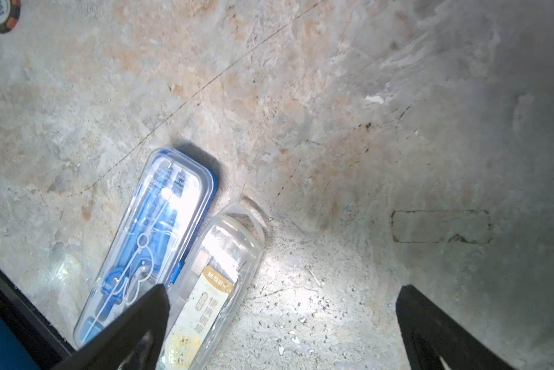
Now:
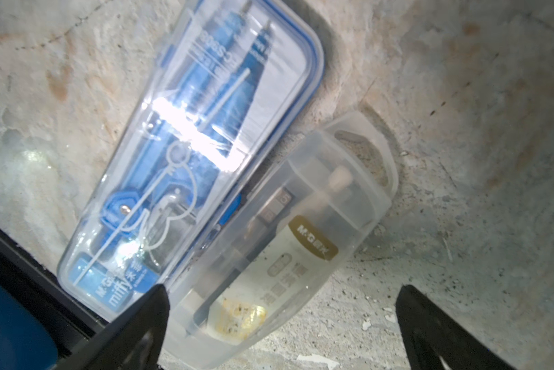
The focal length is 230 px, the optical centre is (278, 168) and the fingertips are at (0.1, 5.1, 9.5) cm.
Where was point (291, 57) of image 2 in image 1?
[195, 182]
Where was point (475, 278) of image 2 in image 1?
[339, 296]
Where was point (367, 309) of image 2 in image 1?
[278, 335]
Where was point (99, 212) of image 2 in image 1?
[101, 284]
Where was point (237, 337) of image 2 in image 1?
[183, 365]
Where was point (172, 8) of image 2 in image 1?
[144, 164]
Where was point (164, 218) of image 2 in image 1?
[137, 282]
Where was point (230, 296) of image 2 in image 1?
[176, 331]
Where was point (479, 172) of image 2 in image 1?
[314, 222]
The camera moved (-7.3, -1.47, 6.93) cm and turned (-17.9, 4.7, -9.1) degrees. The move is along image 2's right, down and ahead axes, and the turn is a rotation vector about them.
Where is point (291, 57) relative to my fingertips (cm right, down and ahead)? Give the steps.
Same point in image 1: (195, 182)
Lens distortion: small
Corrected for the turn = (195, 182) rotated by (17.9, -4.7, 9.1) degrees = (174, 92)
Parallax in x = 174 - 291 = -117 px
Pixels from centre = 174 - 278 = -104 px
Depth = (focal length * move right - pixels from centre * move ahead) / parallax = (230 * (-7.3) - (-104) * 6.93) / (-117) = (-1679 - (-720.72)) / (-117) = -958.28 / (-117) = 8.2 cm
Right of the camera ~ 0.4 cm
Down from the camera ~ -3.7 cm
From the fingertips = (right, down, depth) - fingertips = (0.4, -3.7, 8.2) - (0.1, 5.1, 9.5) = (0.3, -8.8, -1.3) cm
Between the fingers? no
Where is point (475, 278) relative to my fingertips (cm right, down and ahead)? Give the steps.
Same point in image 1: (339, 296)
Lens distortion: small
Corrected for the turn = (339, 296) rotated by (17.9, -4.7, 9.1) degrees = (300, 218)
Parallax in x = 300 - 475 = -175 px
Pixels from centre = 300 - 278 = 22 px
Depth = (focal length * move right - pixels from centre * move ahead) / parallax = (230 * (-7.3) - 22 * 6.93) / (-175) = (-1679 - 152.46) / (-175) = -1831.46 / (-175) = 10.5 cm
Right of the camera ~ 9.0 cm
Down from the camera ~ 4.7 cm
From the fingertips = (right, down, depth) - fingertips = (9.0, 4.7, 10.5) - (0.1, 5.1, 9.5) = (8.9, -0.4, 1.0) cm
Between the fingers? no
